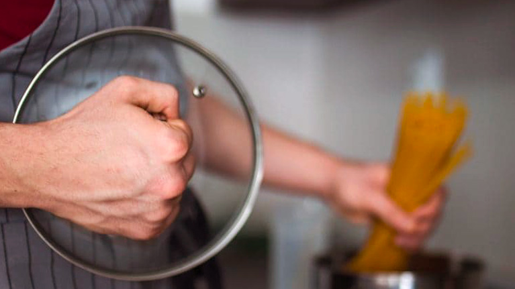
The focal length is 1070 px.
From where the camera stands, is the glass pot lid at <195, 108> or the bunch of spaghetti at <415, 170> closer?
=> the glass pot lid
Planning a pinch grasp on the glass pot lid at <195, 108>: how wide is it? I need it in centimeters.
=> 20.7 centimeters
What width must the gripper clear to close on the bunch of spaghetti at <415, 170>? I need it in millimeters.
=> 57 millimeters
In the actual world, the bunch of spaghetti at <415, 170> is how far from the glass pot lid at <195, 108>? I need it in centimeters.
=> 30.1 centimeters
